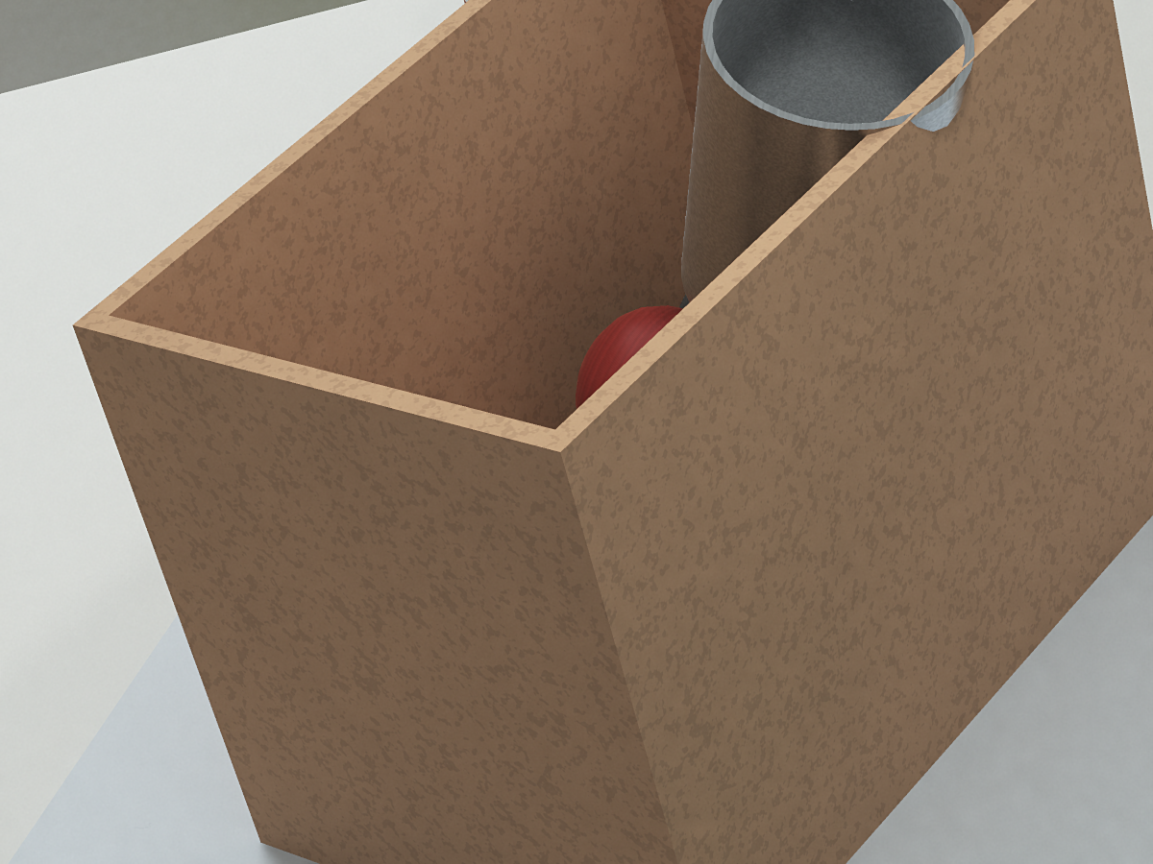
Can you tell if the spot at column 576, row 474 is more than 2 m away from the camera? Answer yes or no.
no
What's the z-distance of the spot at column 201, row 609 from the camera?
about 1.28 m
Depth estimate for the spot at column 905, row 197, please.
about 1.21 m
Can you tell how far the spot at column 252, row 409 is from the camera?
about 1.19 m
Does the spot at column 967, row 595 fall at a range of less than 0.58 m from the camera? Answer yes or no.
no
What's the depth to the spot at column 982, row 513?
about 1.29 m
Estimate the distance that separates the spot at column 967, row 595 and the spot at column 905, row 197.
about 0.15 m
